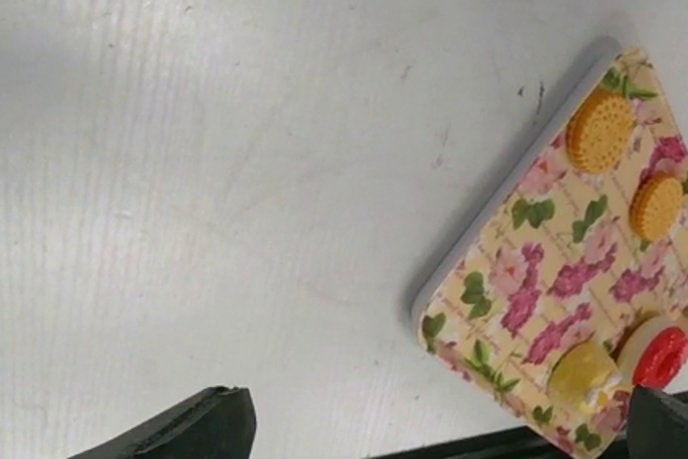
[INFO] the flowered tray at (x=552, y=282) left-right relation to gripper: right
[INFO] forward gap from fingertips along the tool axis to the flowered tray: 23.2 cm
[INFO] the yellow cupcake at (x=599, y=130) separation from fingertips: 30.2 cm
